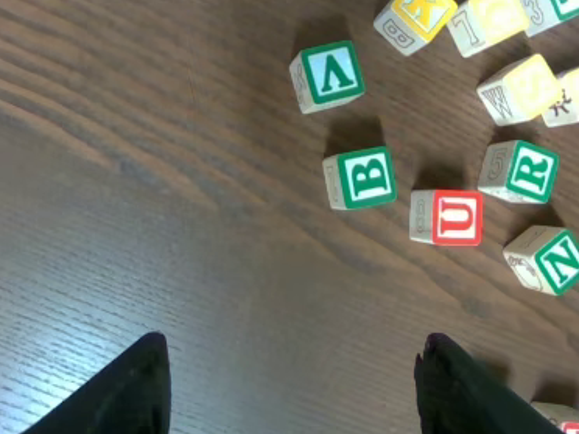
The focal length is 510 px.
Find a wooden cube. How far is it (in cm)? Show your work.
Location: (360, 178)
Opposite edges: (328, 186), (393, 173)
Span in the image = √((393 - 328)² + (186 - 173)²) = 66 px
Actual span ≈ 3.6 cm
Depth = focal length · actual span / span in the image = 510 · 3.6 / 66 = 27.8 cm
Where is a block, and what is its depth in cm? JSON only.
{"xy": [416, 14], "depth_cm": 27.9}
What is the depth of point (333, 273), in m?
0.298
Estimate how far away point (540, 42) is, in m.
0.328
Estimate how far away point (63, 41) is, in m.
0.273
